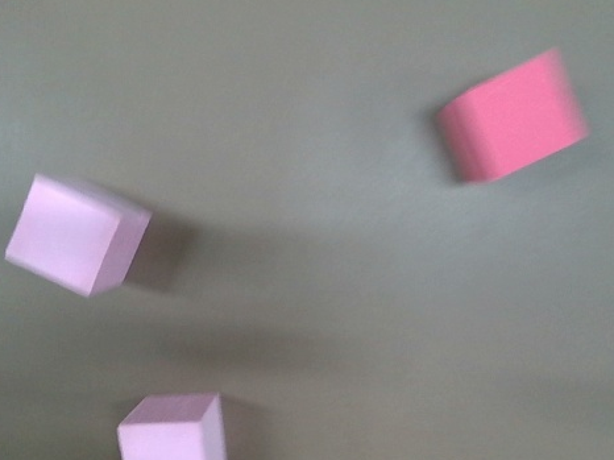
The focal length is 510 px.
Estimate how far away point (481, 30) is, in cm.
37.2
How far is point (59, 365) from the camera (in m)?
0.423
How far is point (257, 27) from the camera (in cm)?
37.5
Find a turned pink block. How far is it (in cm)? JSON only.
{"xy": [75, 233], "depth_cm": 35.0}
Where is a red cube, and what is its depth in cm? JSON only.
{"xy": [511, 115], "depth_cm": 32.4}
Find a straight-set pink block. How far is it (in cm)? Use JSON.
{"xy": [173, 447], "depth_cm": 36.0}
